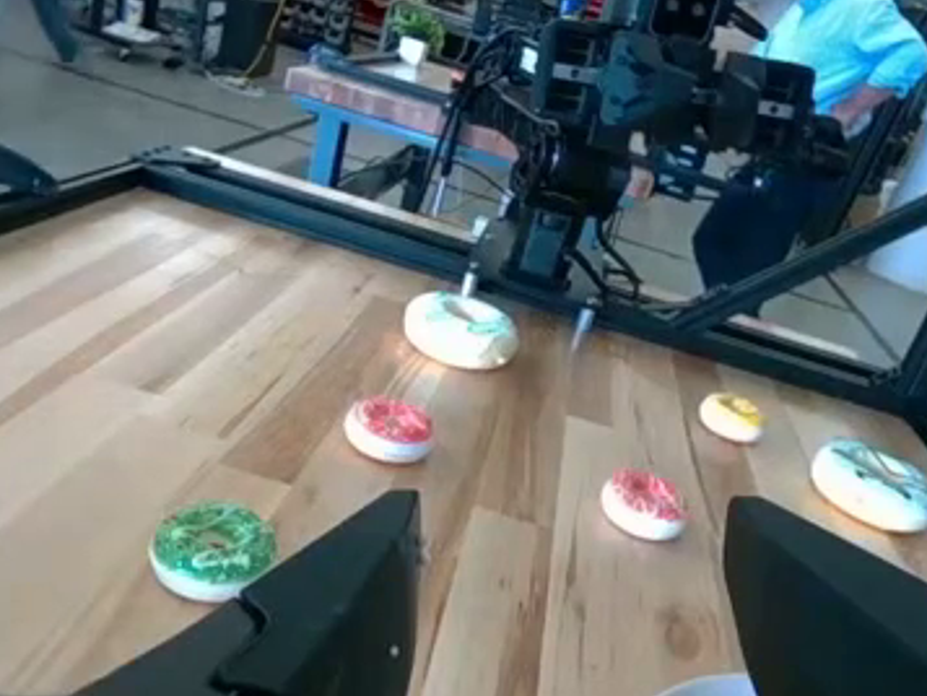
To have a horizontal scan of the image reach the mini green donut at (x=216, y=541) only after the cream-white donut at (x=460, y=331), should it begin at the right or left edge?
right
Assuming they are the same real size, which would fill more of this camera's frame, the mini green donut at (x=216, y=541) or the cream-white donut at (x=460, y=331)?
the mini green donut
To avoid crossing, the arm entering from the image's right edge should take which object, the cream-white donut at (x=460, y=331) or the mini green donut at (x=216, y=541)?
the cream-white donut
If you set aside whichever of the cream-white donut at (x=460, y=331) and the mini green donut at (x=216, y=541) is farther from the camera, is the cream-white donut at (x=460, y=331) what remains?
no
